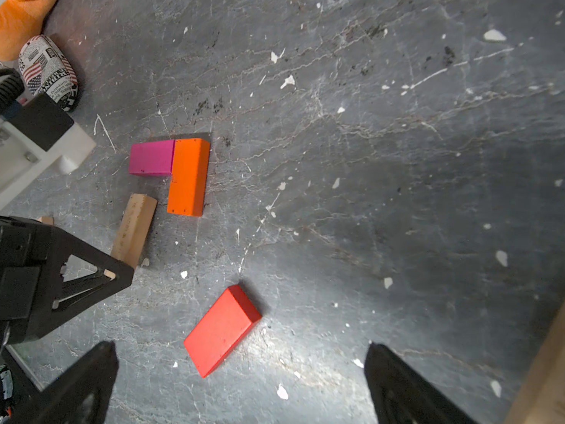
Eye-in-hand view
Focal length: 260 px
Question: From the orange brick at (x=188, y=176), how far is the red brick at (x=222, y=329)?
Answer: The Euclidean distance from the orange brick at (x=188, y=176) to the red brick at (x=222, y=329) measures 0.113 m.

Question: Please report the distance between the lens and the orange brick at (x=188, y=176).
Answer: The distance between the lens and the orange brick at (x=188, y=176) is 0.203 m.

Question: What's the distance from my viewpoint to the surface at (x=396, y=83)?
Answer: The z-distance from the camera to the surface at (x=396, y=83) is 0.164 m.

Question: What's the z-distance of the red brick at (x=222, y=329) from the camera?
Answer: The picture puts the red brick at (x=222, y=329) at a depth of 0.179 m.

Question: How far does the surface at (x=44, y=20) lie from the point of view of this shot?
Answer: The depth at the surface at (x=44, y=20) is 0.377 m.

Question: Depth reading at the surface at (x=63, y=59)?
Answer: From where the picture was taken, the surface at (x=63, y=59) is about 0.316 m away.

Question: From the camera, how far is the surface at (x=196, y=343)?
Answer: The depth of the surface at (x=196, y=343) is 0.187 m.

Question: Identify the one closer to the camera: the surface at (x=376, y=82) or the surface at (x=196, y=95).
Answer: In the comparison between the surface at (x=376, y=82) and the surface at (x=196, y=95), the closer to the camera is the surface at (x=376, y=82).

